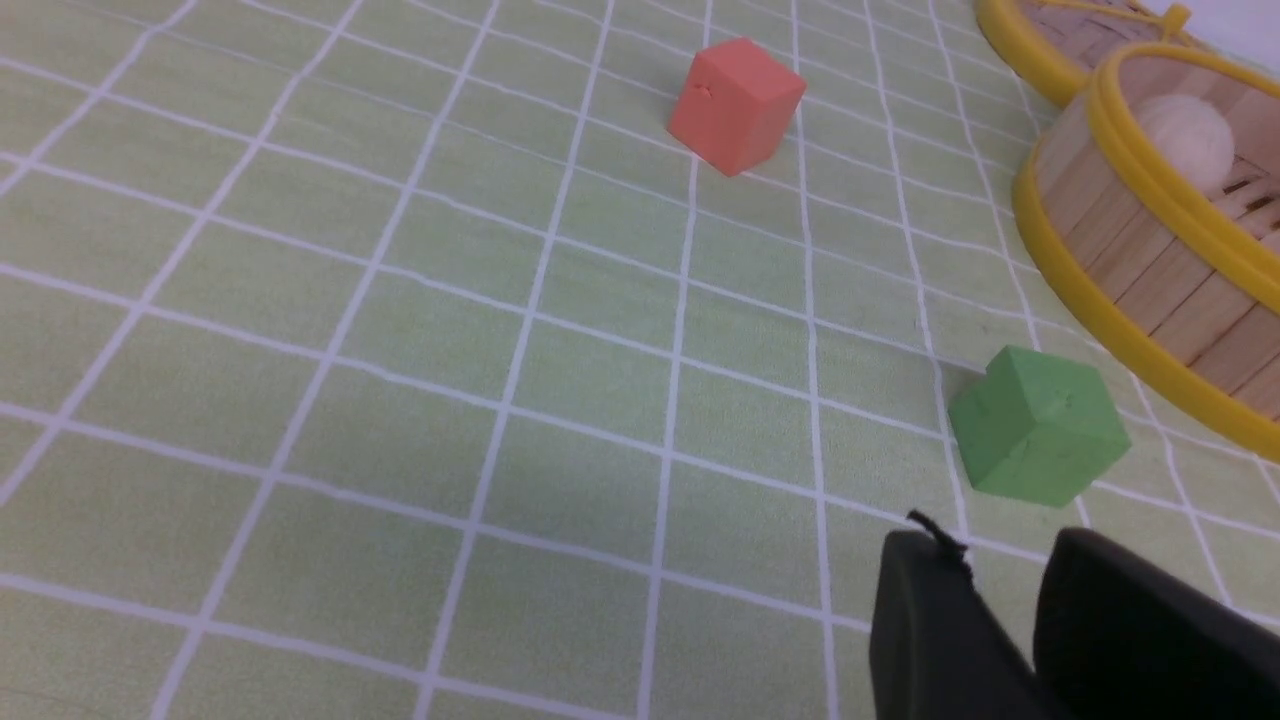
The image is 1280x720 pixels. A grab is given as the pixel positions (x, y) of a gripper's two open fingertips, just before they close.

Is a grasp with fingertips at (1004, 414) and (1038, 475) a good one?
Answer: No

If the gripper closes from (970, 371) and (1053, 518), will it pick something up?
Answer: Yes

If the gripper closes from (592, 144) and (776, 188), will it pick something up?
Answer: No

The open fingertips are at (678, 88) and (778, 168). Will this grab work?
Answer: Yes

